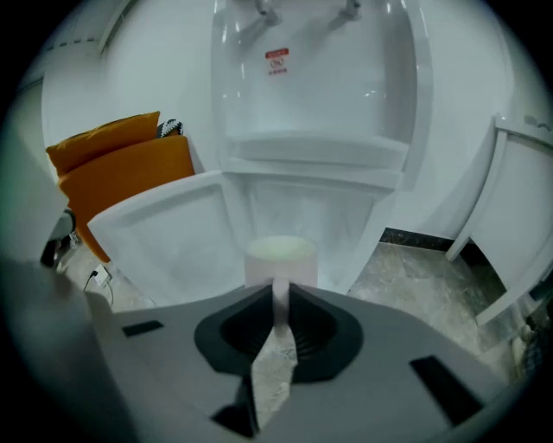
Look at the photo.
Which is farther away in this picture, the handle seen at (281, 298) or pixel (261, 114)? pixel (261, 114)
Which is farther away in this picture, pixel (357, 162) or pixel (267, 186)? pixel (267, 186)
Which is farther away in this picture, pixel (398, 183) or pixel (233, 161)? pixel (233, 161)
